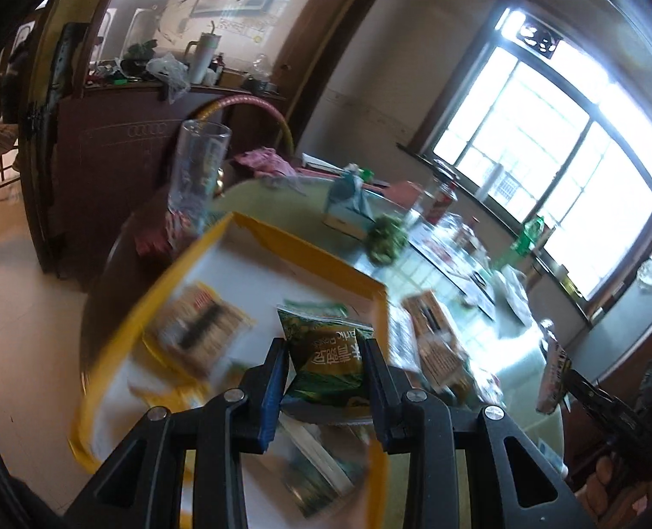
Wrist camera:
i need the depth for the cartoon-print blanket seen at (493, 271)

not in frame

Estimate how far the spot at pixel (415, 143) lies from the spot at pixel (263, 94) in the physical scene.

98.5 centimeters

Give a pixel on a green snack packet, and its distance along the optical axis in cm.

(328, 353), 10.2 centimeters

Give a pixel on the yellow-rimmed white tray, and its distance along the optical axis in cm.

(311, 253), 33.5 centimeters

